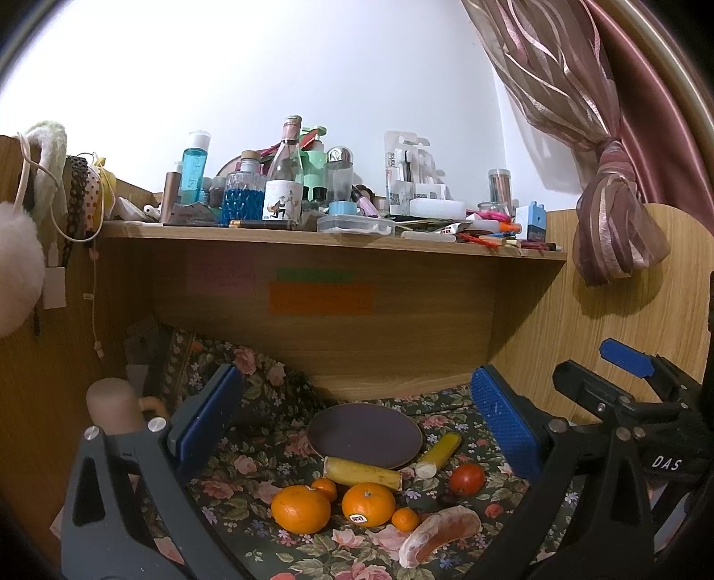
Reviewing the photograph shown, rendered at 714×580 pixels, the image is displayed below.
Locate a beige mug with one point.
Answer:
[114,405]

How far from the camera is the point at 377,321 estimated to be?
22.27 inches

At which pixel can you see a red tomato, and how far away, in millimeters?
(467,479), 272 millimeters

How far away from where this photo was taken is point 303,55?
0.463m

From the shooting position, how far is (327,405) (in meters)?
0.527

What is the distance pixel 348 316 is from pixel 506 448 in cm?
48.5

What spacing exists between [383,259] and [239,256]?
28.4 cm

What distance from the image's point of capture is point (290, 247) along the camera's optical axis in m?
0.511

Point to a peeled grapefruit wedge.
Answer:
(439,536)

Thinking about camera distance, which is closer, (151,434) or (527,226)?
(151,434)

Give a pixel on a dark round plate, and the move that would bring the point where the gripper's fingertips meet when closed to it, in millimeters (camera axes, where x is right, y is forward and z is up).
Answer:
[365,435], offset (16, 306, -226)

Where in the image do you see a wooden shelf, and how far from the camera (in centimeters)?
(330, 241), 31.2 centimeters

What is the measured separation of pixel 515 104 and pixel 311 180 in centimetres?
59.4

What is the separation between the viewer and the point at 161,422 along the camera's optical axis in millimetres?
61

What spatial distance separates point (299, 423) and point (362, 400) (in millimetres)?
161

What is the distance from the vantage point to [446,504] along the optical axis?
0.260 m

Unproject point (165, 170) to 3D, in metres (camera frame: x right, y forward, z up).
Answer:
(-0.403, 0.436, 0.247)

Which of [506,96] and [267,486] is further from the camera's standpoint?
[506,96]

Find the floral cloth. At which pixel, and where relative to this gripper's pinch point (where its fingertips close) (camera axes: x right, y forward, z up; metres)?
(249, 450), offset (-0.170, 0.226, -0.223)

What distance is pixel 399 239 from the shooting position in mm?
329

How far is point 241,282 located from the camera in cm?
49.9

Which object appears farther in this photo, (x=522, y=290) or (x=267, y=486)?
(x=522, y=290)

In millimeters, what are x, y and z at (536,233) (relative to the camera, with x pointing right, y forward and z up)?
(348, 442, 105)
